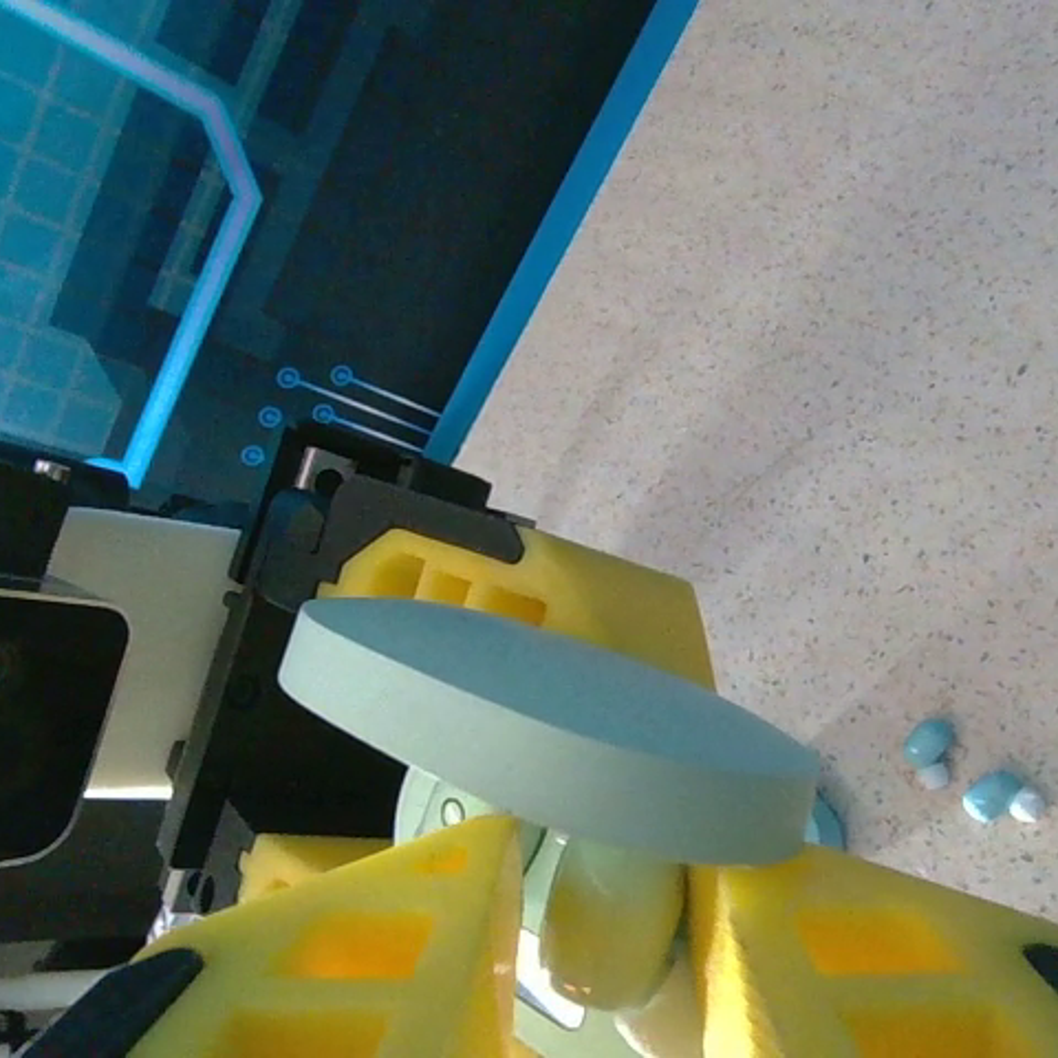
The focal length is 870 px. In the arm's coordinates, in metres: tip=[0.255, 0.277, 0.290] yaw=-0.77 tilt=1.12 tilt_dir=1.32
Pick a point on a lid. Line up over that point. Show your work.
Lid: at (547, 728)
Spot straight below the gripper: (606, 858)
Error right in the image ≈ 0.014 m (measured parallel to the ground, though from here the point appears left of the landing spot)
Error up in the image ≈ 0.008 m
Image right, in the arm's axes = (cos(yaw), sin(yaw)) = (cos(-0.77), sin(-0.77)) = (0.718, -0.696)
Image up, in the arm's axes = (-sin(yaw), cos(yaw)) = (0.696, 0.718)
Move = error right · image right + error up · image up = 0.014 · (0.718, -0.696) + 0.008 · (0.696, 0.718) = (0.016, -0.004) m
Goal = tip + move = (0.255, 0.277) + (0.016, -0.004) = (0.271, 0.273) m
Distance to move = √(0.016² + (-0.004)²) = 0.016 m
Lined up already (within 0.02 m)? 0.016 < 0.02, so yes
